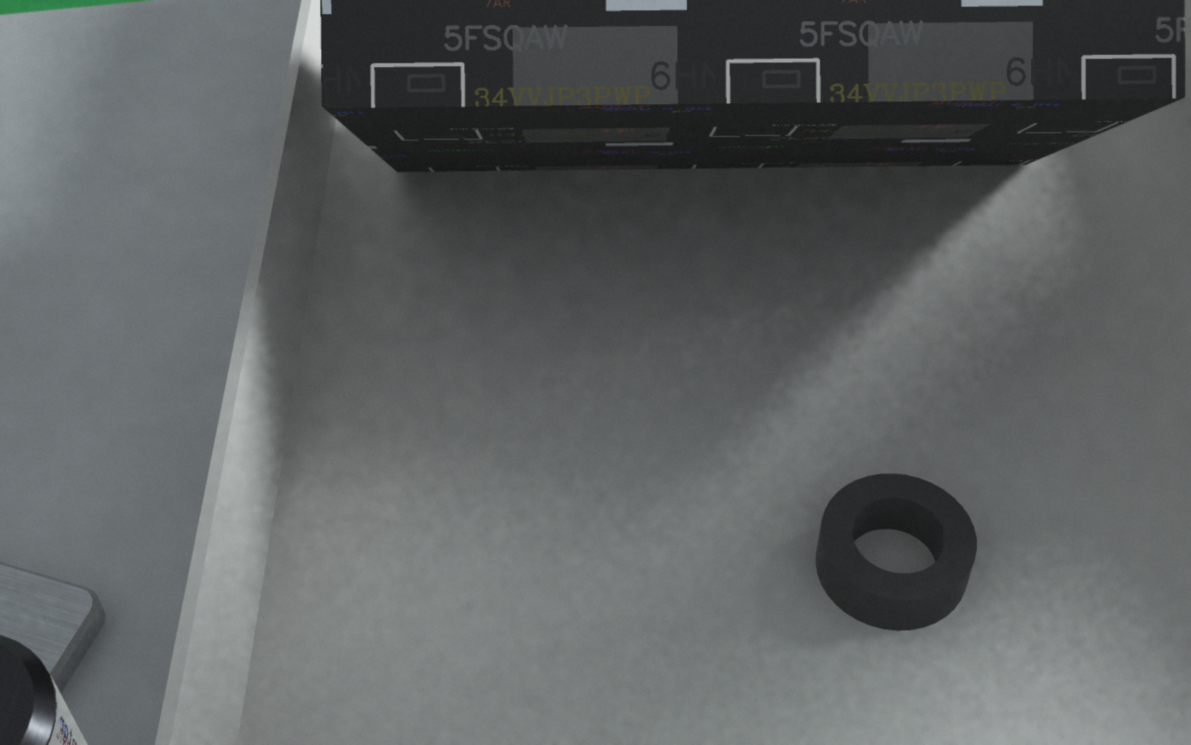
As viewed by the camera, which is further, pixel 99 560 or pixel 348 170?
pixel 348 170

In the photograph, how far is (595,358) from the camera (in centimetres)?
62.1

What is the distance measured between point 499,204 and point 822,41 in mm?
211

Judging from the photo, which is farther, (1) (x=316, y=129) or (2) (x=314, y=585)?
(1) (x=316, y=129)

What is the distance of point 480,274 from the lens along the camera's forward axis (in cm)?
65.3

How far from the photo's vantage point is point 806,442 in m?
0.592

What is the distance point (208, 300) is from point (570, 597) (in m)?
0.213

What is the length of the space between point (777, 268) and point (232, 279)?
230 millimetres

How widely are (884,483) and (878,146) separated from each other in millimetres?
149

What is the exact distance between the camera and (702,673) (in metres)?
0.526

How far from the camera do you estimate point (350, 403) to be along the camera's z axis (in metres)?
0.607

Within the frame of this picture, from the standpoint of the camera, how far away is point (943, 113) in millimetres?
536

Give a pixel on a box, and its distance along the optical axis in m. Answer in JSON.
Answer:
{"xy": [742, 80], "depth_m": 0.509}

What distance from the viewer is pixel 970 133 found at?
589mm

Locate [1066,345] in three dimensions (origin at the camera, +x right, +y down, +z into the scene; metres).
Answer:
(0.189, -0.011, 0.623)

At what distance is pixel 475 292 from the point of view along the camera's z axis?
0.646 m

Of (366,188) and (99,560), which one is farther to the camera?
(366,188)

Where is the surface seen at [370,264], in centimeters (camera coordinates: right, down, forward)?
(-9.5, -4.6, 65.8)
